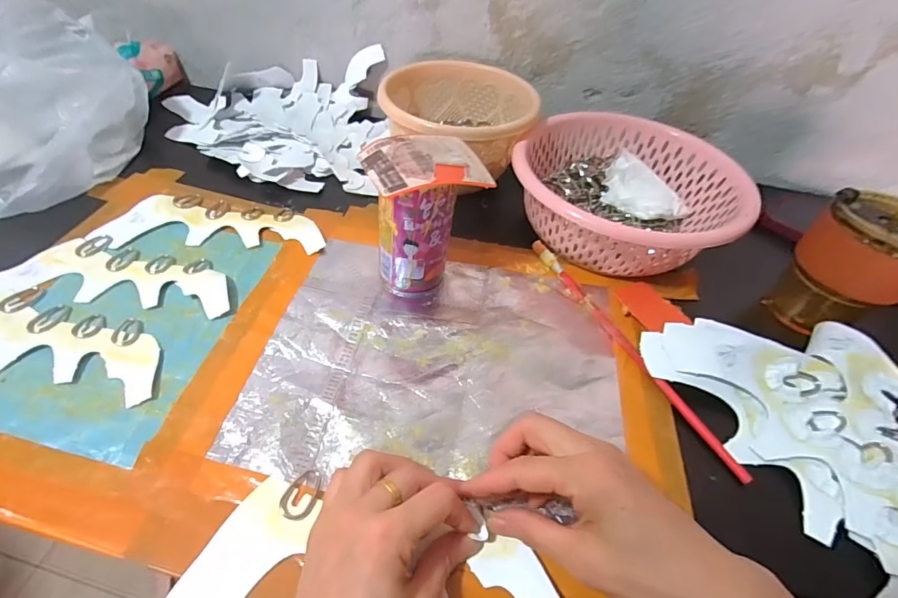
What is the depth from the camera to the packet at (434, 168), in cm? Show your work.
Edges: (362, 168), (479, 158)
Actual span parallel to the image plane ≈ 9.3 cm
Span in the image = sqrt((479 - 362)^2 + (168 - 158)^2) = 117 px
Focal length ≈ 450 px
Distance from the camera = focal length * actual span / span in the image = 450 * 9.3 / 117 = 35.8 cm
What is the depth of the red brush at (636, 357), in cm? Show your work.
Edges: (535, 243), (750, 483)
Actual span parallel to the image plane ≈ 28.3 cm
Span in the image = sqrt((750 - 535)^2 + (483 - 243)^2) = 322 px
Distance from the camera = focal length * actual span / span in the image = 450 * 28.3 / 322 = 39.5 cm
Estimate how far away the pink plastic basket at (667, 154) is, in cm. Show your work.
Edges: (523, 196), (761, 196)
Actual span parallel to the image plane ≈ 25.3 cm
Span in the image = 761 - 523 = 238 px
Distance from the camera = focal length * actual span / span in the image = 450 * 25.3 / 238 = 47.8 cm
